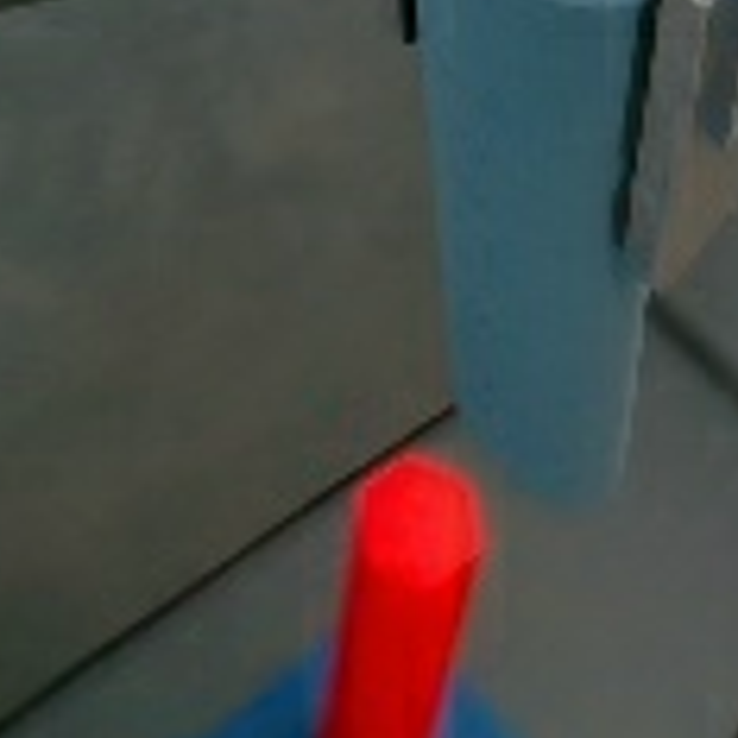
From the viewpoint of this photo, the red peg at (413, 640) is 12.4 inches away.
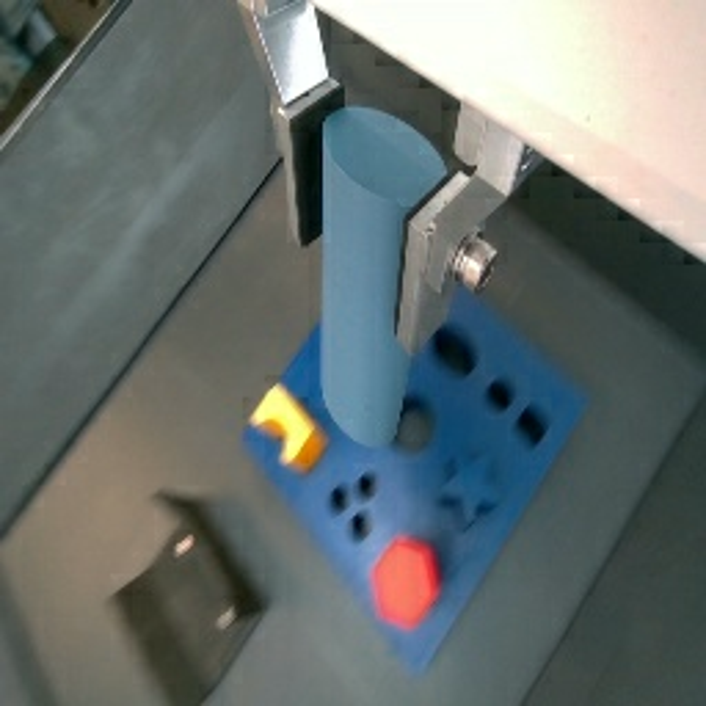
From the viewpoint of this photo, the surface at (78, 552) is 19.4 inches away.
